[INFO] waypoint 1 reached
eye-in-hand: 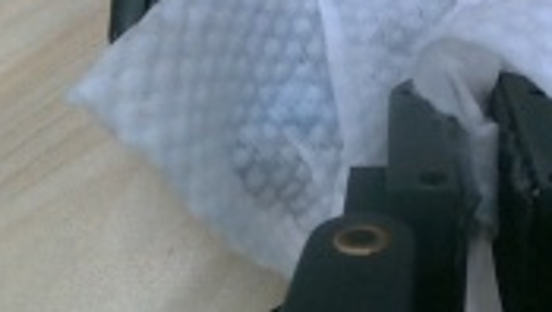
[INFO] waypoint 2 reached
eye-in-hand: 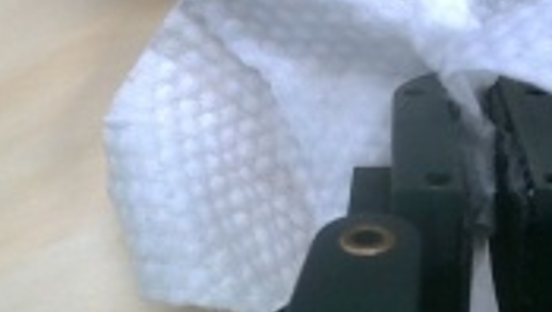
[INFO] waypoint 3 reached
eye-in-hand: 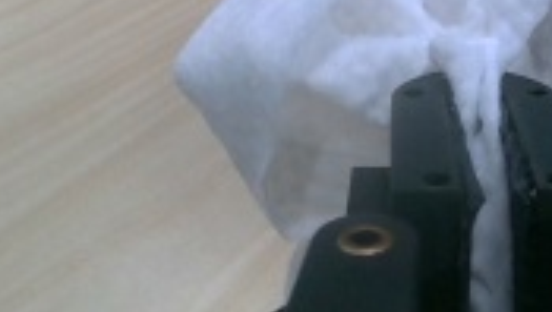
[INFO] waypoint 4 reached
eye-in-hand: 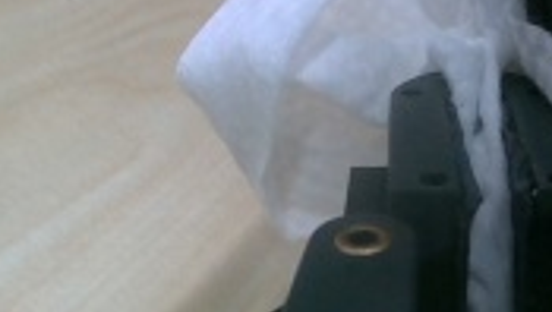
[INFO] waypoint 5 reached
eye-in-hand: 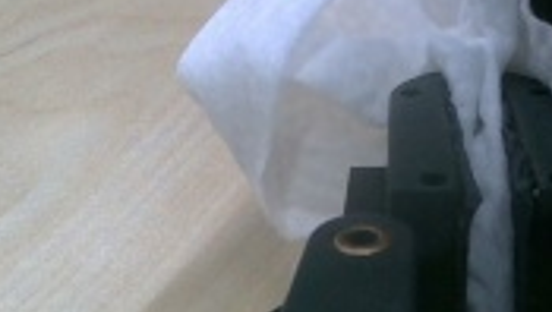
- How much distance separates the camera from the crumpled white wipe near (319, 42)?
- I'd say 117mm.
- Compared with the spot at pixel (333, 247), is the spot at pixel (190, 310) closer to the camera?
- No.
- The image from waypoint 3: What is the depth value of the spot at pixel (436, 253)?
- 76mm.
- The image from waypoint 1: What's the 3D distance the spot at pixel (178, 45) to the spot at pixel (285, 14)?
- It's about 16mm.
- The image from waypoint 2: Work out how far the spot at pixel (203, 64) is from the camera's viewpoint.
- Approximately 97mm.
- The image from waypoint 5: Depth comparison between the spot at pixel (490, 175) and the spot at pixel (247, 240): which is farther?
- That would be the spot at pixel (247, 240).
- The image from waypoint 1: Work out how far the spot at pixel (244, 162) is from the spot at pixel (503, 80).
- Best guess: 39mm.
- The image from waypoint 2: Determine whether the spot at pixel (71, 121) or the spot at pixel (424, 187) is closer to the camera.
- That would be the spot at pixel (424, 187).
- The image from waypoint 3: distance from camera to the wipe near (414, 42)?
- Maybe 108mm.
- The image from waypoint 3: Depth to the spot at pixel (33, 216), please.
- Close to 247mm.
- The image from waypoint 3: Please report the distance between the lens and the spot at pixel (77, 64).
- It's about 286mm away.
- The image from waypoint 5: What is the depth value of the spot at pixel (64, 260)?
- 151mm.
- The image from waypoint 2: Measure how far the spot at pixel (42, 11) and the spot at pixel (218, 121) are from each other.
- Somewhere around 62mm.
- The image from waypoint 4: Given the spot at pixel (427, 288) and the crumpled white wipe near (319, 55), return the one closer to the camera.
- The spot at pixel (427, 288).
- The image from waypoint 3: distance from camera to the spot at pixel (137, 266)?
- Around 244mm.
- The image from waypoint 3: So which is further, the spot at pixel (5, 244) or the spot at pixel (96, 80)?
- the spot at pixel (96, 80)
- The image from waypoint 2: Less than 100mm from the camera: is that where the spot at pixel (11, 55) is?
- No.
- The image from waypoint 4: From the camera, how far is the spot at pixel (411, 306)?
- Roughly 62mm.
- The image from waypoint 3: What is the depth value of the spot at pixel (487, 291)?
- 82mm.
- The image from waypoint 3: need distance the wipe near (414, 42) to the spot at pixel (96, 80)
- ~198mm
